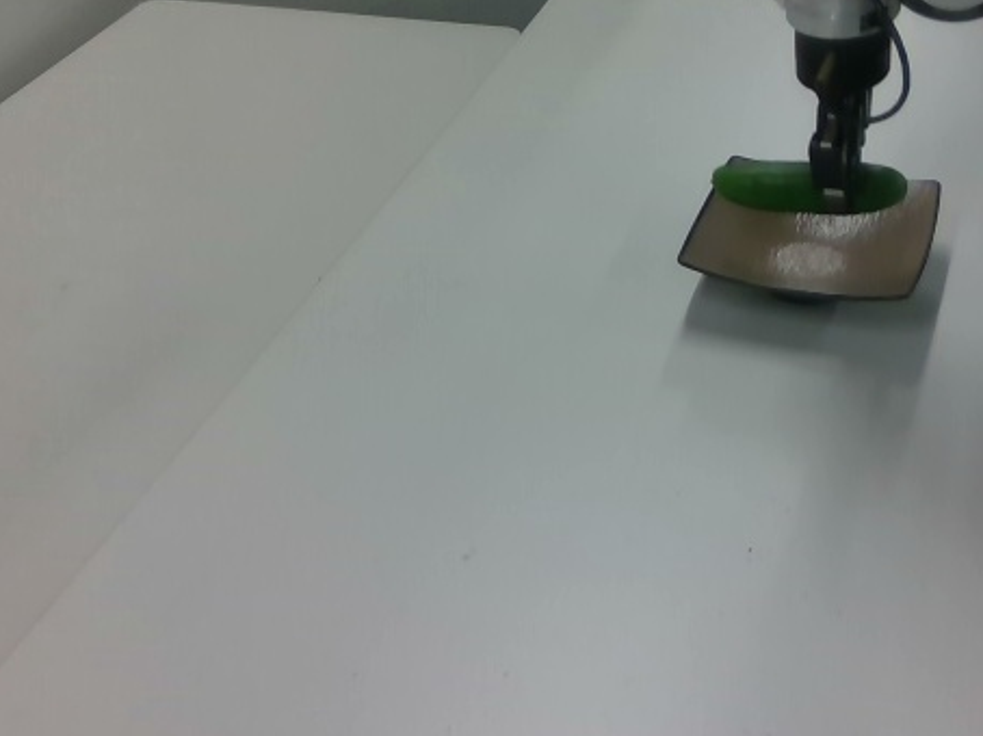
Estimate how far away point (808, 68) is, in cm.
106.0
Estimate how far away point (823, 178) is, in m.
1.105
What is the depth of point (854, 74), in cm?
104.6
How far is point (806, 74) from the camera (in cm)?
106.6
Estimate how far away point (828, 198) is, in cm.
113.6
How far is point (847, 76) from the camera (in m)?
1.046
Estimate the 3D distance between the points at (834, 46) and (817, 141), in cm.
7.6
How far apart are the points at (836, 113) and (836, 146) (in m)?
0.032
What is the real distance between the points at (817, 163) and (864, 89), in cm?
6.9
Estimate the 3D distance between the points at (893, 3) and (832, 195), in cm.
18.1
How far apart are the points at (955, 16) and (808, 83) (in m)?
0.184
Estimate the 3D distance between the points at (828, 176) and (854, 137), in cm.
3.8
